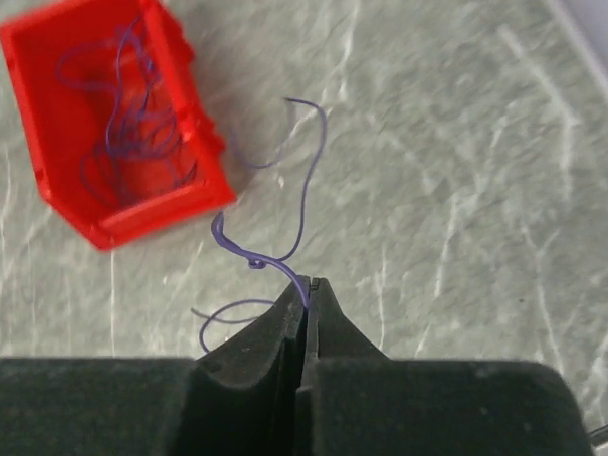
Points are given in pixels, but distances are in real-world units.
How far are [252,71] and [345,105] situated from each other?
88 mm

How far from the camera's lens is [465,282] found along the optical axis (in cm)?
33.5

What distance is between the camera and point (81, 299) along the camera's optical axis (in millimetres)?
387

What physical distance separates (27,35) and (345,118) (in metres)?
0.251

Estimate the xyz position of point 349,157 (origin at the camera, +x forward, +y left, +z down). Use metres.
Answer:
(0.360, -0.038, -0.059)

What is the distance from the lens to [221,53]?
15.31 inches

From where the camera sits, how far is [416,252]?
1.127ft

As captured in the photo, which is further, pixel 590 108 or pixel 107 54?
pixel 107 54

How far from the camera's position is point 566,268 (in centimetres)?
32.3

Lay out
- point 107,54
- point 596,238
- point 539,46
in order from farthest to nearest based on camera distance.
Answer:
point 107,54
point 539,46
point 596,238

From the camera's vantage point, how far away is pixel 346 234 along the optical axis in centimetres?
35.4

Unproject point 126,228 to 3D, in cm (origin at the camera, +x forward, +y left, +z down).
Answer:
(34.6, 13.8, 0.0)

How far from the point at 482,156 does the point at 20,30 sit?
36.6 centimetres

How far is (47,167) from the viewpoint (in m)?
0.319

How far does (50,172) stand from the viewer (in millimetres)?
320

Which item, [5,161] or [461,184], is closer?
[461,184]

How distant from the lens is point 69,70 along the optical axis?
376 mm

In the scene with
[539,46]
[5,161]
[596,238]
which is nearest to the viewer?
[596,238]

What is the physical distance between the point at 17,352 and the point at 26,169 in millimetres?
164

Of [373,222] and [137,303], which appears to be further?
[137,303]

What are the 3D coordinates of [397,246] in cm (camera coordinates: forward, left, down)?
(34.6, -7.5, 1.5)

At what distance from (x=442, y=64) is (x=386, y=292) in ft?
0.635

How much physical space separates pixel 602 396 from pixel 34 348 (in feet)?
1.526
